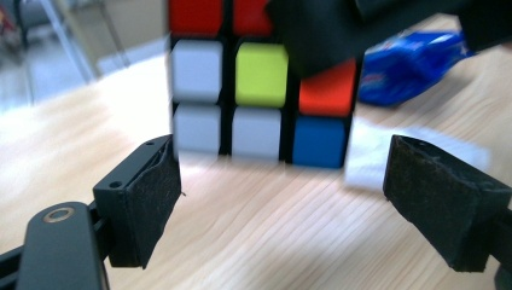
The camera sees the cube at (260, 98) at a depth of 3.4 in.
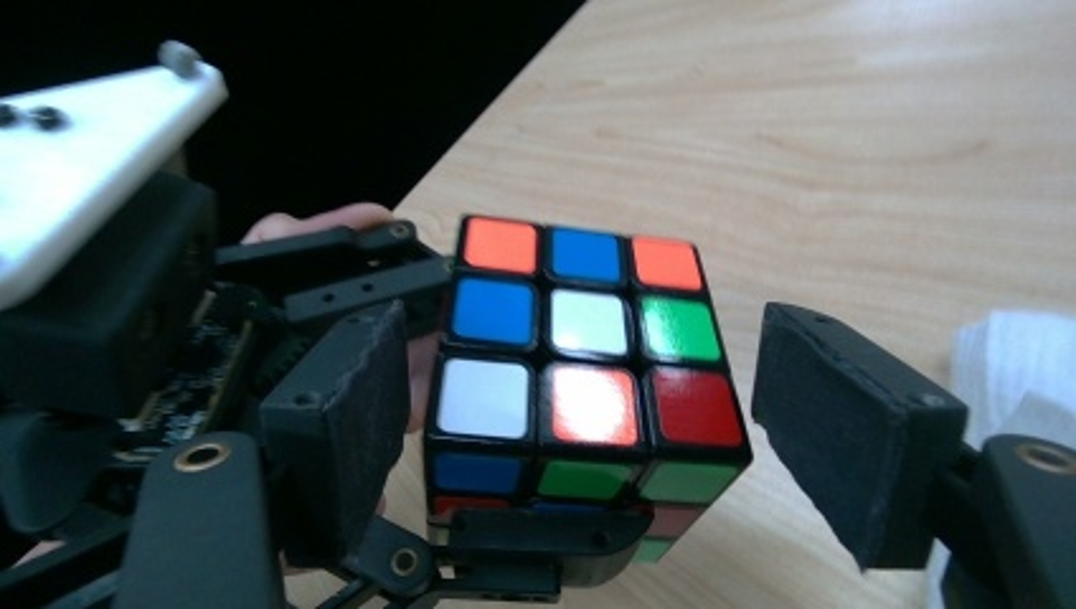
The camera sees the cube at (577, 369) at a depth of 4.1 in.
